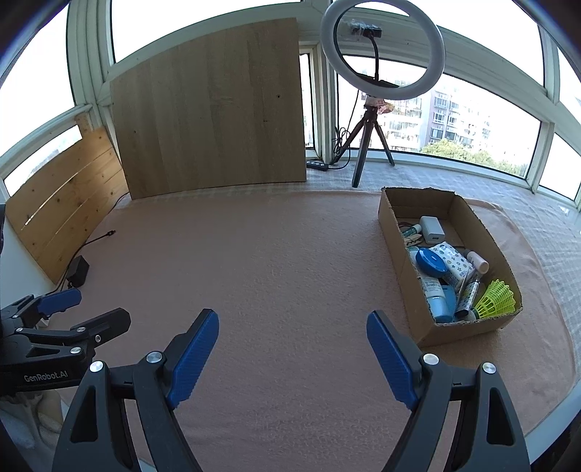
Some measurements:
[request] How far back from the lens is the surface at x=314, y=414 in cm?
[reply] 18.7 centimeters
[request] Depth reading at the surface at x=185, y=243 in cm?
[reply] 39.4 centimeters
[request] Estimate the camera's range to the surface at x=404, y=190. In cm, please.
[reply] 34.9 centimeters
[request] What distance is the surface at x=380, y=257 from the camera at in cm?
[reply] 32.7 centimeters
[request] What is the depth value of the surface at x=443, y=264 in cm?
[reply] 25.5 centimeters
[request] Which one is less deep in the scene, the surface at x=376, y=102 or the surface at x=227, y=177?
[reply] the surface at x=376, y=102
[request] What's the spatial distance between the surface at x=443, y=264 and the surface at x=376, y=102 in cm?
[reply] 36.4 centimeters
